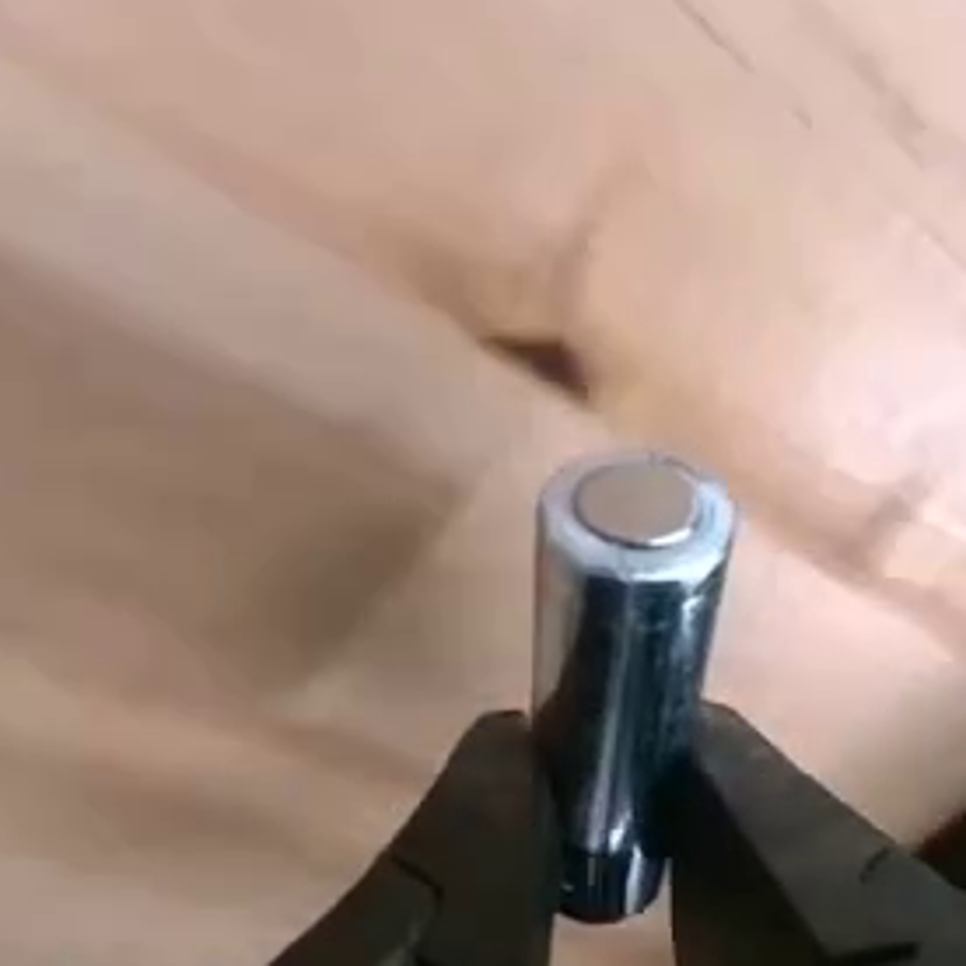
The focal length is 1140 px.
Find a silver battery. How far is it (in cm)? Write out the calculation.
Pixel: (635, 516)
Opposite edges: (534, 681), (701, 690)
Size in the image = sqrt((701 - 534)^2 + (690 - 681)^2) = 167 px
True size: about 1.3 cm
Distance = focal length * true size / size in the image = 1140 * 1.3 / 167 = 8.9 cm
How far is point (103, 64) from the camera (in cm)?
7.7
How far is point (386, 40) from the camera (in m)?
0.079
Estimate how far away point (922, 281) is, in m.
0.100
